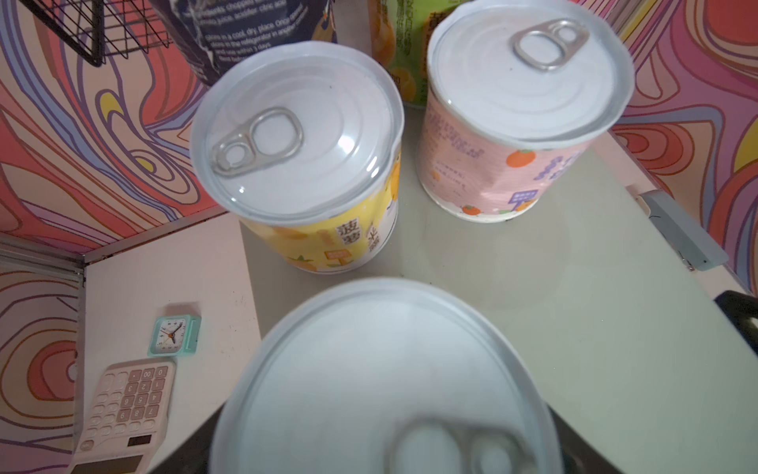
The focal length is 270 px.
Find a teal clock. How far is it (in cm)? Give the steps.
Position in the image: (175, 333)
Endpoints: (152, 335), (197, 335)
Size in pixels = 197 - 152 = 45 px
Real size ~ 7.3 cm
Depth = focal length * real size / size in pixels = 270 * 7.3 / 45 = 43.8 cm
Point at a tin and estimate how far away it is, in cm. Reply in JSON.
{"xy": [533, 71], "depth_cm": 10.2}
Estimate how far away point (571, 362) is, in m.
0.121
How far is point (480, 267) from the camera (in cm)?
13.8
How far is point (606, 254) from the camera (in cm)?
13.8
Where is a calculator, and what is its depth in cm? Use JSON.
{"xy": [127, 415], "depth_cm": 41.0}
